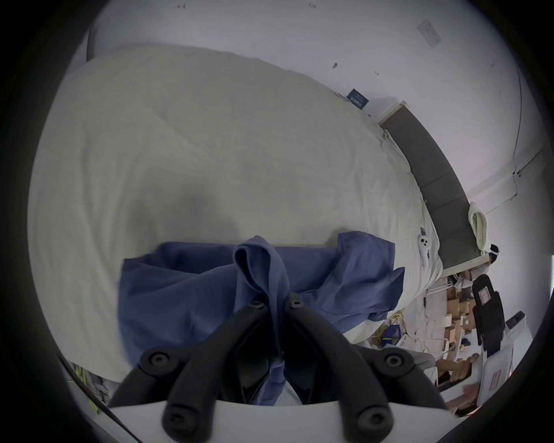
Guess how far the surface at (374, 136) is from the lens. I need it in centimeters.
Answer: About 70.0 centimeters.
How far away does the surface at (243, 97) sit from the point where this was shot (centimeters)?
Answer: About 32.8 centimeters.
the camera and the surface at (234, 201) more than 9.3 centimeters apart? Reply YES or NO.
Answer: YES.
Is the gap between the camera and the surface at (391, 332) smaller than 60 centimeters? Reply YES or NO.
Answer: NO.
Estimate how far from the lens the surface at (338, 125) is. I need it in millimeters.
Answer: About 509 millimeters.
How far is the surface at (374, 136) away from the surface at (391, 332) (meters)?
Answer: About 1.417 meters.
